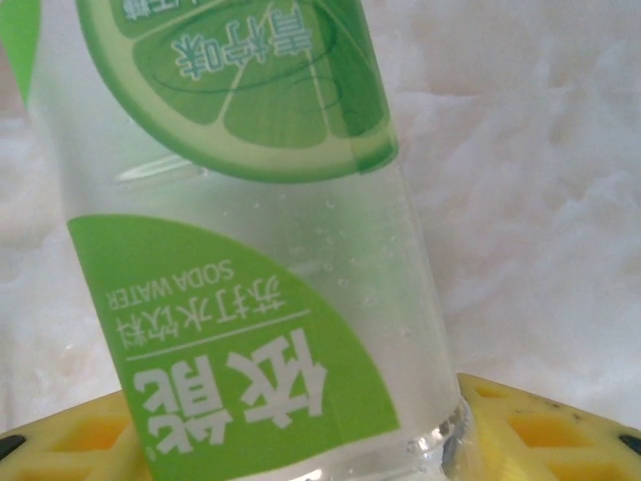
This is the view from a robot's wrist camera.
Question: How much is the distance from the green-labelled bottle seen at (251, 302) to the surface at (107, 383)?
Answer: 9.1 centimetres.

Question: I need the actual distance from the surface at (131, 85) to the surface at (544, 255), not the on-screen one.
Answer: 11.5 centimetres.

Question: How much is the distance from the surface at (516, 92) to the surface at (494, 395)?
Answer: 8.7 centimetres.

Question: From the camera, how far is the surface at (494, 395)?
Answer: 7.9 centimetres.

